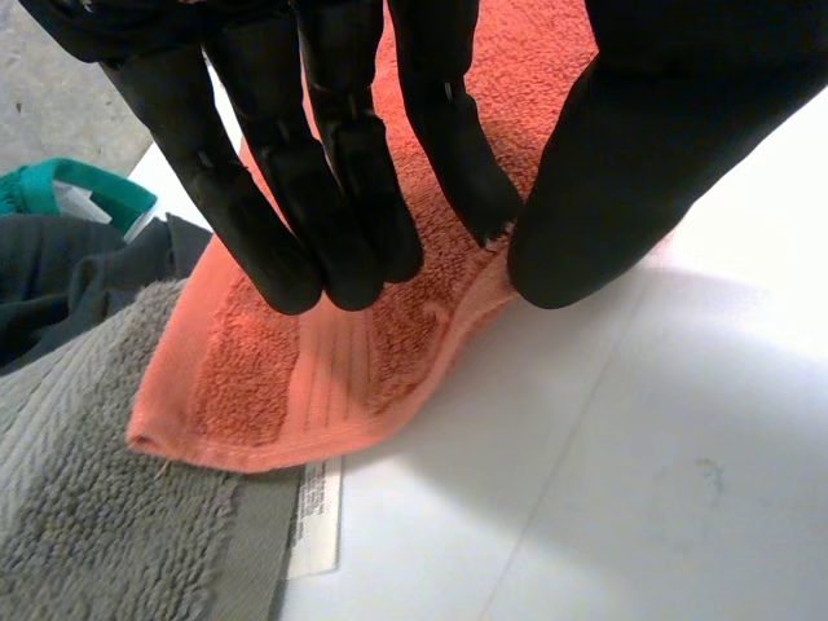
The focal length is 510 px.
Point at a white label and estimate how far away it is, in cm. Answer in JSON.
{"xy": [313, 518], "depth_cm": 14.2}
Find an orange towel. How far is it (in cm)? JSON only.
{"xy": [299, 375], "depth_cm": 15.4}
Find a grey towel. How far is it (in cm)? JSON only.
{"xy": [92, 490], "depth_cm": 13.2}
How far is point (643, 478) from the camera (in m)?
0.10
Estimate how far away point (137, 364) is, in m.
0.16
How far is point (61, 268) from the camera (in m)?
0.26
